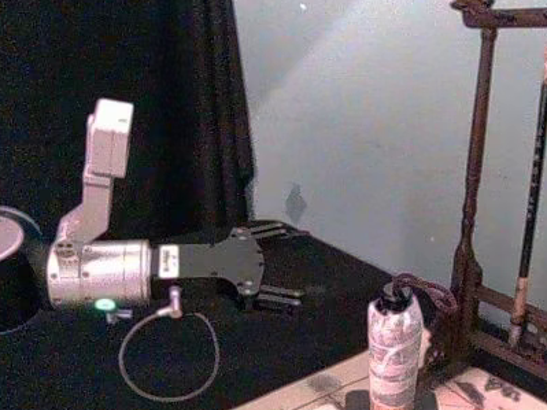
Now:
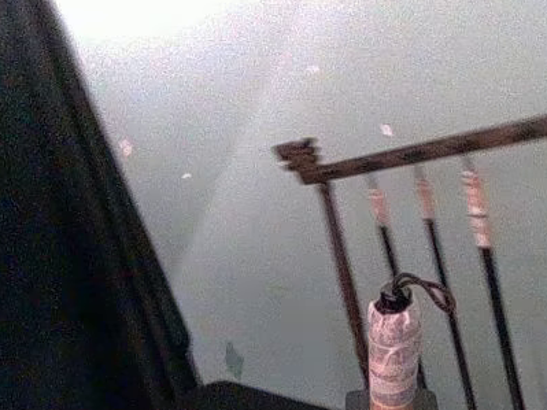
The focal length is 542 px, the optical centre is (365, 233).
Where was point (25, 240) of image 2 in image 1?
[126, 31]
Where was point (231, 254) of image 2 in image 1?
[327, 98]
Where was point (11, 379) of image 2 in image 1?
hidden
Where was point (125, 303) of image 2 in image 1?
[205, 122]
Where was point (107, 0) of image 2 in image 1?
out of view
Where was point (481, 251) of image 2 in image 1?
out of view
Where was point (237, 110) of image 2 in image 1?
out of view
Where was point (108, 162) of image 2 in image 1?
out of view
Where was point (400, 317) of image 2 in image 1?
moved
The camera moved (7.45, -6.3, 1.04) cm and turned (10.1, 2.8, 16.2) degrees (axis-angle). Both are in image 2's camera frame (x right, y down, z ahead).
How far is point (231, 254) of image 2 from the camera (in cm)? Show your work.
In image 1: (327, 98)
Lens distortion: small
With the camera's turn undone = (327, 98) rotated by (-10.1, -2.8, -16.2) degrees = (280, 214)
Disparity in x = 280 − 231 = 49 px
Pixels from centre = 280 − 365 = -85 px
Depth = (focal length × move right − pixels from centre × move ahead) ÷ disparity = (542 × 7.45 − (-85) × 1.04) ÷ 49 = (4037.9 − (-88.4)) ÷ 49 = 4126.3 ÷ 49 = 84.2 cm
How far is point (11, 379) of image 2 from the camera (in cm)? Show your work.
In image 1: hidden, so can't triangulate
Depth by eye ≈ 91.0 cm
